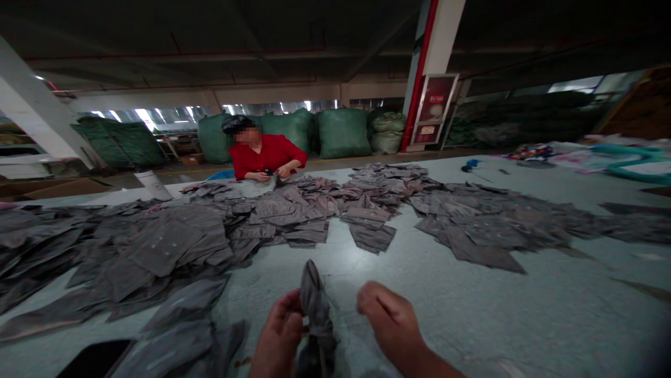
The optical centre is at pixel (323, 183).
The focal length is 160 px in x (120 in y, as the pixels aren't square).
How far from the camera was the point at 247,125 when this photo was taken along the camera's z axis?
1.064 metres

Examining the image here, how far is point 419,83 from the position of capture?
11.817ft

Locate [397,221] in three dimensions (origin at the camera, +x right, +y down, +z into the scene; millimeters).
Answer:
(264, 179, 577)

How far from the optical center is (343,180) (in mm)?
1023

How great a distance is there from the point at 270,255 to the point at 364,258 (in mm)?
262

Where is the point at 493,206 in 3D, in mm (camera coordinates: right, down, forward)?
(598, 106, 565)

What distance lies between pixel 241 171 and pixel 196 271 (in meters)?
0.858

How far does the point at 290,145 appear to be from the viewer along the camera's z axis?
4.005 ft

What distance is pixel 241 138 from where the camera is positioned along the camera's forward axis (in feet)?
3.481

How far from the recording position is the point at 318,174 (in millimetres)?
1150

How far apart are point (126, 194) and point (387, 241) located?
1.347 meters

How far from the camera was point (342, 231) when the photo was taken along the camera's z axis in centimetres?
53.8

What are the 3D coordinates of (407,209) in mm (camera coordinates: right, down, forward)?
(340, 136, 657)

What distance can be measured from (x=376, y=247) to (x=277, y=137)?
1.107m

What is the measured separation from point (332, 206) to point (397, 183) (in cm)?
34.2

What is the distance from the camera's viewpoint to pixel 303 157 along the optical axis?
1.206m

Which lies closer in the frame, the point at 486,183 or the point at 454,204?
the point at 454,204

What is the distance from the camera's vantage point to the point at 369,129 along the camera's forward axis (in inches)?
266.19

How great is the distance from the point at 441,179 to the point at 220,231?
1.073 meters
